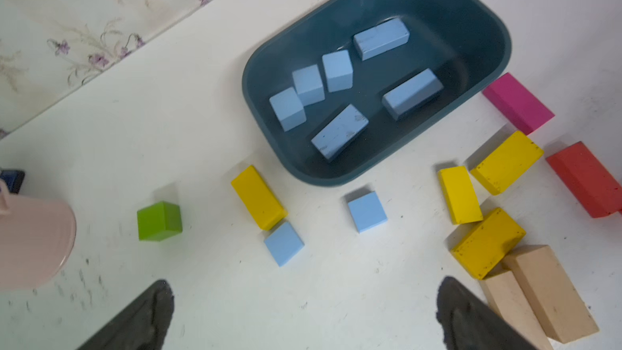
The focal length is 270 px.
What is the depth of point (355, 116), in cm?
29.4
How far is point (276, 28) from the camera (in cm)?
37.6
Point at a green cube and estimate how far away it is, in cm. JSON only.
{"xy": [159, 220], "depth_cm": 27.2}
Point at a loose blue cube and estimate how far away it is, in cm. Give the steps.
Pixel: (367, 212)
Endpoints: (352, 218), (381, 205)
Span in the image = √((381 - 352)² + (218 - 205)²) = 32 px
True span ≈ 3.1 cm
Distance from the camera = focal length × true span / span in the image = 270 × 3.1 / 32 = 26.2 cm
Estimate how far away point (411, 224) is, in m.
0.265
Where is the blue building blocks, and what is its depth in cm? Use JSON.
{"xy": [336, 71], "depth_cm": 30.2}
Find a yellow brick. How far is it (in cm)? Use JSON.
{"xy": [258, 196], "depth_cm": 26.7}
